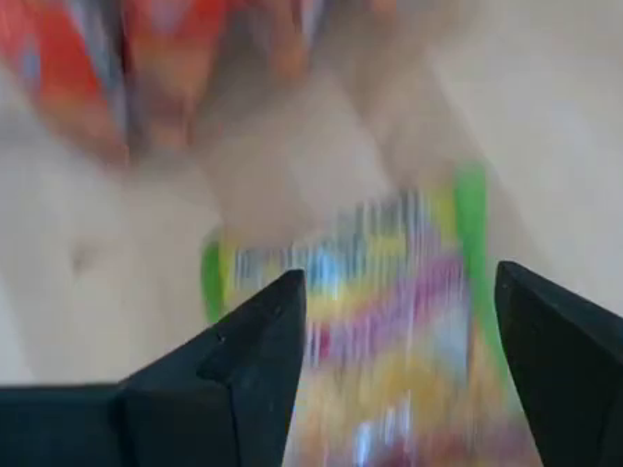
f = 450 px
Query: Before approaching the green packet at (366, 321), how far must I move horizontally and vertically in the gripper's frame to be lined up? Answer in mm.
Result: left by 5 mm / down by 38 mm
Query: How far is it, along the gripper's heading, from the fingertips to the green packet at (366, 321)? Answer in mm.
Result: 43 mm
